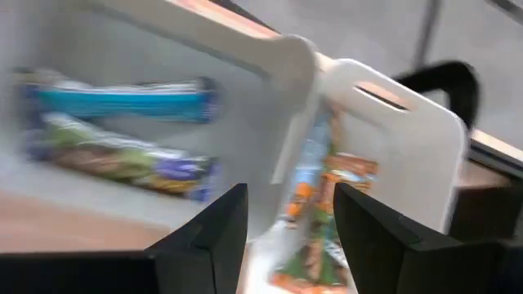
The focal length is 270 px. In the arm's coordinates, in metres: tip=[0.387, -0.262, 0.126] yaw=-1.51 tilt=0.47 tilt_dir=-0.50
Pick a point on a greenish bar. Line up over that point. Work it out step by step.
Greenish bar: at (118, 159)
Spot straight below the gripper: (239, 173)
Error right in the picture ≈ -0.089 m
Error up in the picture ≈ 0.012 m
Picture right, in the arm's axes = (cos(yaw), sin(yaw)) = (cos(-1.51), sin(-1.51)) = (0.061, -0.998)
Picture up, in the arm's axes = (-sin(yaw), cos(yaw)) = (0.998, 0.061)
Move = error right × picture right + error up × picture up = -0.089 × (0.061, -0.998) + 0.012 × (0.998, 0.061) = (0.007, 0.090) m
Target = tip + move = (0.387, -0.262) + (0.007, 0.090) = (0.394, -0.172) m
Distance to move = √(0.007² + 0.090²) = 0.090 m
Already lined up (within 0.02 m)? 0.090 ≥ 0.02, so no
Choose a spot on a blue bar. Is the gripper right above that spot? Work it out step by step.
Blue bar: at (122, 103)
Spot straight below the gripper: (239, 173)
Error right in the picture ≈ -0.090 m
Error up in the picture ≈ 0.054 m
Picture right, in the arm's axes = (cos(yaw), sin(yaw)) = (cos(-1.51), sin(-1.51)) = (0.061, -0.998)
Picture up, in the arm's axes = (-sin(yaw), cos(yaw)) = (0.998, 0.061)
Move = error right × picture right + error up × picture up = -0.090 × (0.061, -0.998) + 0.054 × (0.998, 0.061) = (0.048, 0.093) m
Target = tip + move = (0.387, -0.262) + (0.048, 0.093) = (0.435, -0.169) m
Distance to move = √(0.048² + 0.093²) = 0.105 m
Lined up (within 0.02 m)? 0.105 ≥ 0.02, so no
